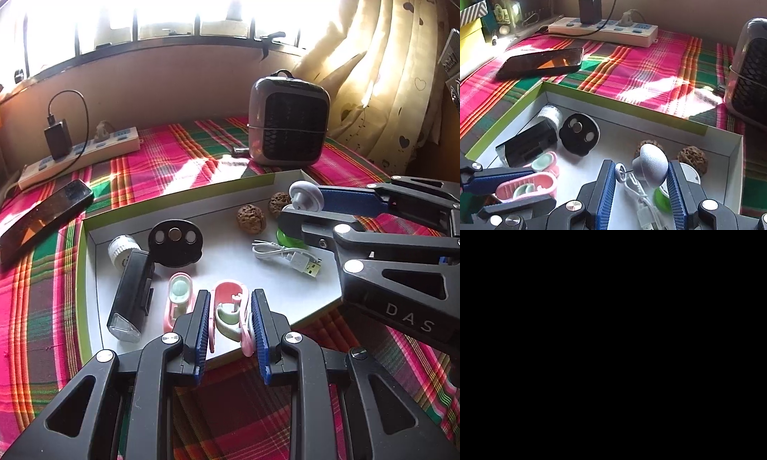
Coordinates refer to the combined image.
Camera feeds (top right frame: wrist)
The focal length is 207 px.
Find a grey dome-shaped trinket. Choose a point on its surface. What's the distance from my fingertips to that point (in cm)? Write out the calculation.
Where the fingertips would meet: pixel (641, 171), depth ≈ 12.9 cm
Grey dome-shaped trinket: pixel (651, 159), depth ≈ 10.9 cm
Forward = object depth - fingertip depth = 10.9 - 12.9 = -2.0 cm
Right of the fingertips ≈ 0.5 cm
Down from the fingertips ≈ -1.2 cm
Total distance = sqrt(forward^2 + right^2 + down^2) = sqrt((-2.0)^2 + 0.5^2 + (-1.2)^2) = 2.4 cm
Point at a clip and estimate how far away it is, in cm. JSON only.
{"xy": [525, 187], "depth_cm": 12.9}
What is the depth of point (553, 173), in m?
0.172
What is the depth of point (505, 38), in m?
0.456
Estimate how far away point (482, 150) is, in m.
0.165
